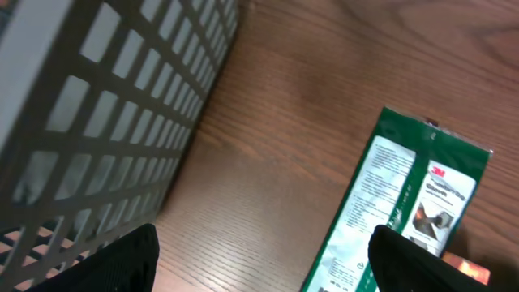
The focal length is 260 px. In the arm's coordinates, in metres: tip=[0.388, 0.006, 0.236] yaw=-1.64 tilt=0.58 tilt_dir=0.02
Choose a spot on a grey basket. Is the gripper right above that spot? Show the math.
Grey basket: at (110, 63)
Where the gripper would land: (271, 196)
Gap right in the picture ≈ -0.077 m
Gap up in the picture ≈ 0.079 m
Picture right, in the arm's axes = (cos(yaw), sin(yaw)) = (cos(-1.64), sin(-1.64)) = (-0.069, -0.998)
Picture up, in the arm's axes = (-sin(yaw), cos(yaw)) = (0.998, -0.069)
Move = gap right * picture right + gap up * picture up = -0.077 * (-0.069, -0.998) + 0.079 * (0.998, -0.069) = (0.084, 0.071) m
Target = tip + move = (0.388, 0.006) + (0.084, 0.071) = (0.472, 0.077) m
Distance to move = sqrt(0.084^2 + 0.071^2) = 0.110 m
Lined up (within 0.02 m)? 0.110 >= 0.02, so no
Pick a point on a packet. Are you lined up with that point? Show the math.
Packet: at (418, 173)
Where the gripper would land: (271, 196)
Gap right in the picture ≈ 0.178 m
Gap up in the picture ≈ 0.030 m
Picture right, in the arm's axes = (cos(yaw), sin(yaw)) = (cos(-1.64), sin(-1.64)) = (-0.069, -0.998)
Picture up, in the arm's axes = (-sin(yaw), cos(yaw)) = (0.998, -0.069)
Move = gap right * picture right + gap up * picture up = 0.178 * (-0.069, -0.998) + 0.030 * (0.998, -0.069) = (0.018, -0.180) m
Target = tip + move = (0.388, 0.006) + (0.018, -0.180) = (0.406, -0.174) m
Distance to move = sqrt(0.018^2 + (-0.180)^2) = 0.181 m
Lined up (within 0.02 m)? 0.181 >= 0.02, so no
